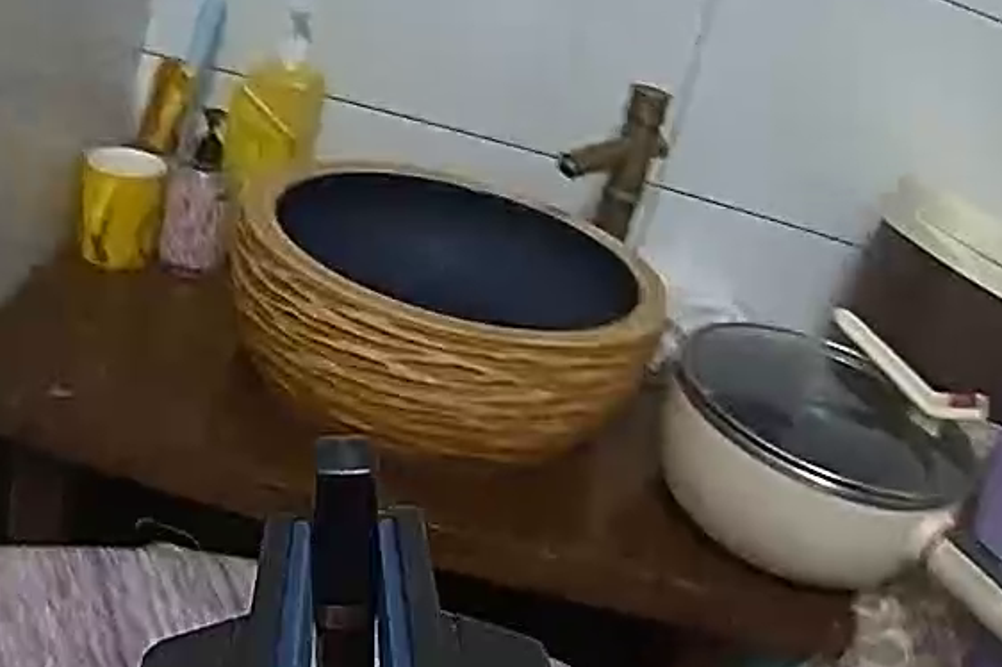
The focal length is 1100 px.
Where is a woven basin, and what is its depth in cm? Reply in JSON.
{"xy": [427, 343], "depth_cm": 80.0}
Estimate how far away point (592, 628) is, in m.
0.903
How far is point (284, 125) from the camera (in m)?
1.143
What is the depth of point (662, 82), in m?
1.134
